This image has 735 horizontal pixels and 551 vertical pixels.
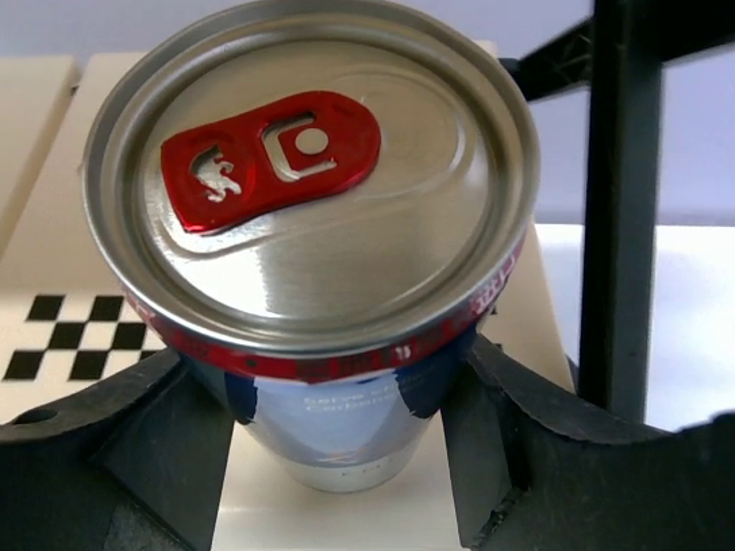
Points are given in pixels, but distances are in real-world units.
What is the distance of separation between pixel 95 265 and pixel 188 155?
17.9 centimetres

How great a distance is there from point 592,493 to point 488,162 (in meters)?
0.040

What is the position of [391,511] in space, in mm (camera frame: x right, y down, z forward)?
(7, 72, 165)

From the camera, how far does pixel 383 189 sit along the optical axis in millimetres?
66

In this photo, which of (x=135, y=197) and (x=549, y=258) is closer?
(x=135, y=197)

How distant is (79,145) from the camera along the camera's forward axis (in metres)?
0.256

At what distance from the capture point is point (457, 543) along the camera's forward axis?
0.159m

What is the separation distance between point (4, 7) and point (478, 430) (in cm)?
43.1

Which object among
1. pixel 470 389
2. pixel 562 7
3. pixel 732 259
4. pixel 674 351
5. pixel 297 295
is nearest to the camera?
pixel 297 295

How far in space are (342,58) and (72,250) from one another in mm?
195

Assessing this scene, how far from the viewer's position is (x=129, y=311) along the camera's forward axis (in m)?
0.206

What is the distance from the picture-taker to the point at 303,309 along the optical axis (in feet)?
0.202

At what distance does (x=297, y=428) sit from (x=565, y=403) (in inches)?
1.70

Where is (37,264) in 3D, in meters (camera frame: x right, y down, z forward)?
(-0.139, -0.005, 0.219)

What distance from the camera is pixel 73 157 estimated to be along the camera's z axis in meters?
0.252

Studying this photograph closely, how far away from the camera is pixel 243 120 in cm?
6.7

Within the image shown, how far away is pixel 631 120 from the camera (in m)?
0.121

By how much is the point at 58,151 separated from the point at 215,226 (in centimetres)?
24.1

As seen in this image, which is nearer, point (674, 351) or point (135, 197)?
point (135, 197)

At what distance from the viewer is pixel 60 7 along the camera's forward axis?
0.354 meters

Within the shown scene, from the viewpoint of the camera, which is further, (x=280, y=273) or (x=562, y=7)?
(x=562, y=7)

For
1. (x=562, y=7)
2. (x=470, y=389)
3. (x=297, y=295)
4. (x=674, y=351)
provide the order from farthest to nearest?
(x=674, y=351), (x=562, y=7), (x=470, y=389), (x=297, y=295)

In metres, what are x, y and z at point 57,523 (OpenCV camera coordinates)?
(-0.036, 0.029, 0.061)
